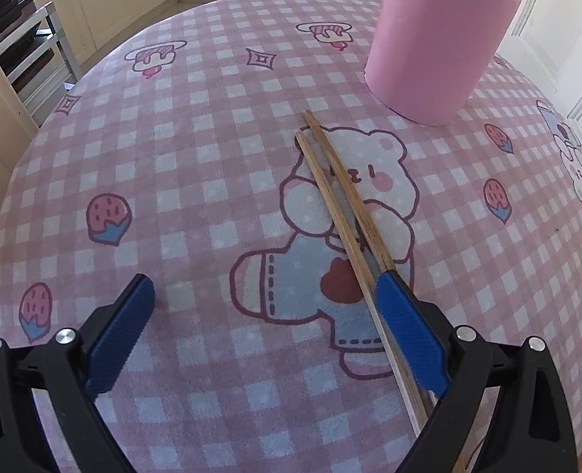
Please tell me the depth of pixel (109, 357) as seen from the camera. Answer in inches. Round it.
3
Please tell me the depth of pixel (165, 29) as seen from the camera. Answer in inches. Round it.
8
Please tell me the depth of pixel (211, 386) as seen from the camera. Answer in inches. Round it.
4
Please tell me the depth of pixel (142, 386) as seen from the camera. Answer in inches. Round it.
4
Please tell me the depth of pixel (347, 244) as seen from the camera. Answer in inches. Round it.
5
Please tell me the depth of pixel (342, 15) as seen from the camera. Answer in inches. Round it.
9
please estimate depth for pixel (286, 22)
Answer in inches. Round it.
8
